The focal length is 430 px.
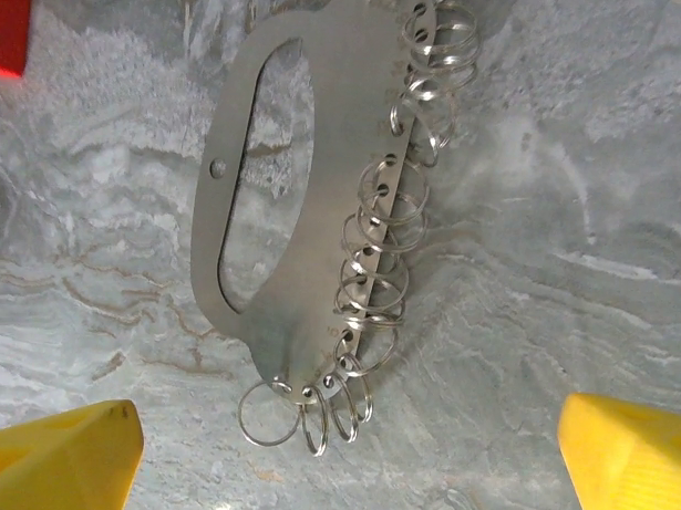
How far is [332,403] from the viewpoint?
153 mm

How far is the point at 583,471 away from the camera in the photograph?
0.09 metres

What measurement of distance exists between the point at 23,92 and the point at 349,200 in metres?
0.19

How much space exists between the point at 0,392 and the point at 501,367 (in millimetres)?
251

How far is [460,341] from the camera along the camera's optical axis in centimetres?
13.5

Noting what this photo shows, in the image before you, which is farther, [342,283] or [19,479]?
[342,283]

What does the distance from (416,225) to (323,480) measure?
9.7cm

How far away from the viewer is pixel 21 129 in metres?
0.22

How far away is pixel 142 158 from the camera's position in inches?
7.38

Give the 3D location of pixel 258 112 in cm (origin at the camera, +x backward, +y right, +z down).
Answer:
(-16.4, -3.1, -5.4)

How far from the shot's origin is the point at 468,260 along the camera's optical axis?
134 mm

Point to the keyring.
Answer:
(311, 177)

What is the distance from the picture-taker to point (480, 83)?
0.13 metres

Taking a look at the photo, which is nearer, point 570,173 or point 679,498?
point 679,498

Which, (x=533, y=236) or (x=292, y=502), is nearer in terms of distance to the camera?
(x=533, y=236)

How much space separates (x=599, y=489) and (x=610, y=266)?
62 millimetres

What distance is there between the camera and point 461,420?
135 millimetres

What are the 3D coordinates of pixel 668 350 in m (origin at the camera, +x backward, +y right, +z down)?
(-0.114, 0.088, 0.026)
